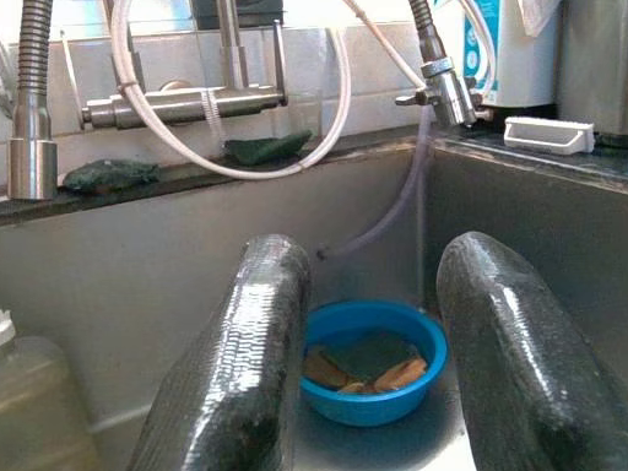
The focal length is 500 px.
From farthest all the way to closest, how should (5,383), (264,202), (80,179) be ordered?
(264,202)
(80,179)
(5,383)

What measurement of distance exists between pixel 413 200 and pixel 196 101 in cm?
26.4

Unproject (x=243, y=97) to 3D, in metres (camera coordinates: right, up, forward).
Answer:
(-0.067, 0.131, 0.468)

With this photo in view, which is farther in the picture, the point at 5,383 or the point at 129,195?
the point at 129,195

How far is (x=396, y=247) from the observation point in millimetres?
576

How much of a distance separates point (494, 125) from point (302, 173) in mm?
227

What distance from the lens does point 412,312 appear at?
529 millimetres

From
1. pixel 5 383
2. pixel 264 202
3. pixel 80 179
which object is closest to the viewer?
pixel 5 383

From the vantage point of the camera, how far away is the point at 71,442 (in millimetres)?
413

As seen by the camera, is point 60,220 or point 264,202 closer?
point 60,220

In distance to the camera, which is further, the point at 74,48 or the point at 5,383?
the point at 74,48

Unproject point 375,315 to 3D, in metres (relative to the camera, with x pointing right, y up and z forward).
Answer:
(0.068, -0.089, 0.542)

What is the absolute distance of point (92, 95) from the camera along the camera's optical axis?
436 millimetres

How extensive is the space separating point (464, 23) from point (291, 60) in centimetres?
20.5

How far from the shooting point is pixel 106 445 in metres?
0.46

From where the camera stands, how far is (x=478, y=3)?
0.51 m

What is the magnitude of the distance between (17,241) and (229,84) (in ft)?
0.74

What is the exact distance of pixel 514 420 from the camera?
0.06 m

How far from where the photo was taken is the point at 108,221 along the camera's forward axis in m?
0.43

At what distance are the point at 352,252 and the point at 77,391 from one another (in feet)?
0.98

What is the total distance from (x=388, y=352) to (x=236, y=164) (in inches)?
9.78

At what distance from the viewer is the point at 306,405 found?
1.583 ft

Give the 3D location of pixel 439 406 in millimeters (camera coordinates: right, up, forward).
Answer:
(121, -165, 466)
